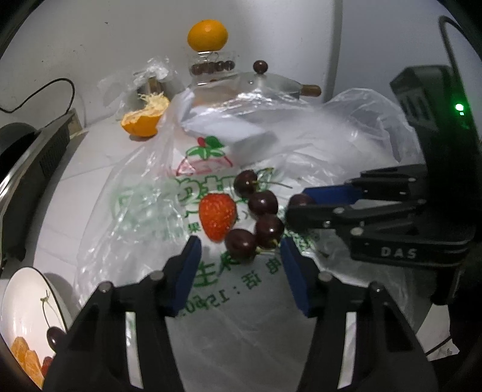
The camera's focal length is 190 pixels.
I'd like to know the width of the red strawberry seen at (217, 215). Report lengths in meters. Reply in plain English.
I'd say 0.032 m.
For this image, determine the depth of the pot lid seen at (271, 81). Report lengths in meters. Reply in plain English.
Roughly 0.325 m from the viewpoint.
need distance the red strawberry seen at (217, 215) to the pot lid seen at (271, 81)
Report lengths in meters. Reply in plain English.
Looks like 0.318 m.
